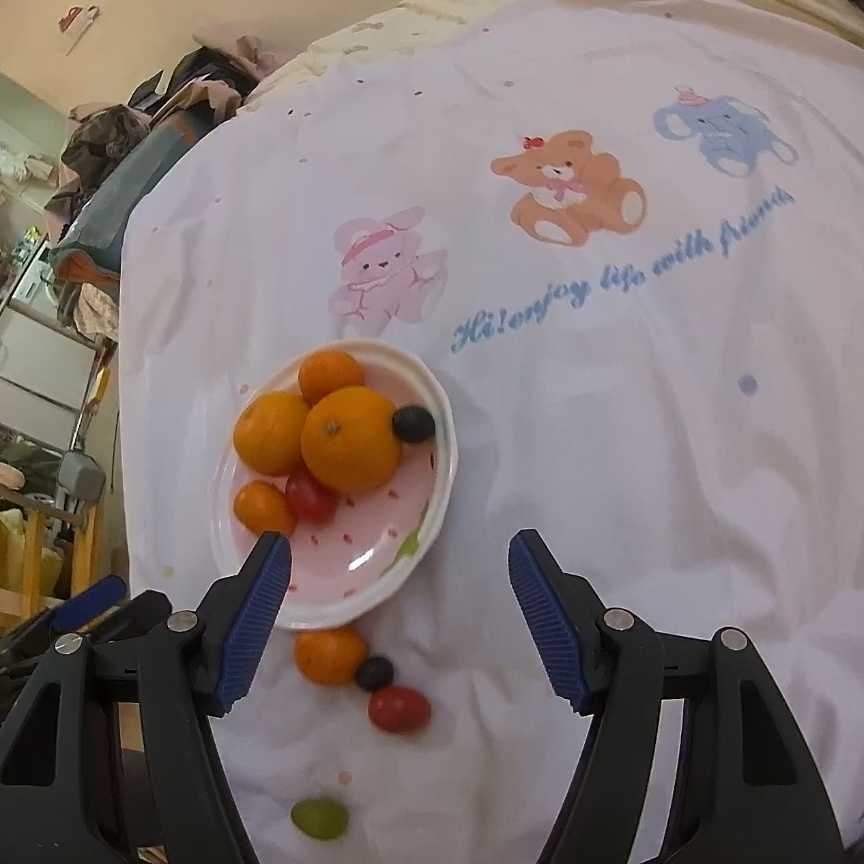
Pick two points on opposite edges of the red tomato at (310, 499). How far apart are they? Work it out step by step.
Real size ~ 3.8 cm
Edge pixels: (287, 481), (332, 518)
Size in pixels = sqrt((332 - 287)**2 + (518 - 481)**2) = 58 px
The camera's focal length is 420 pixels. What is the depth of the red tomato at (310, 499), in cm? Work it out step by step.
Depth = focal length * real size / size in pixels = 420 * 3.8 / 58 = 27.5 cm
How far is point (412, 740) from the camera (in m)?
0.181
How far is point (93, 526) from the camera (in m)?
1.166
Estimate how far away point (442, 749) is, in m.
0.170
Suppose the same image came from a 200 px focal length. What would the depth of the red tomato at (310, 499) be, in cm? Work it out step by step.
Depth = focal length * real size / size in pixels = 200 * 3.8 / 58 = 13.1 cm
